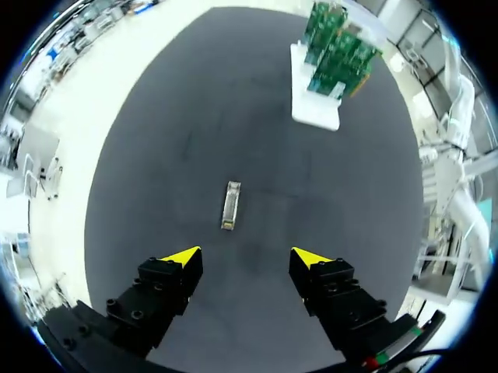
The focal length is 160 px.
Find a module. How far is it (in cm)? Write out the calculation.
Location: (230, 206)
Opposite edges: (226, 229), (234, 181)
Size in pixels = √((234 − 226)² + (229 − 181)²) = 49 px
True size ≈ 5.9 cm
Depth = focal length × true size / size in pixels = 160 × 5.9 / 49 = 19.3 cm
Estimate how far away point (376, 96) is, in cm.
25.3
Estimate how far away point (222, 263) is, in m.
0.19
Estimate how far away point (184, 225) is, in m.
0.19
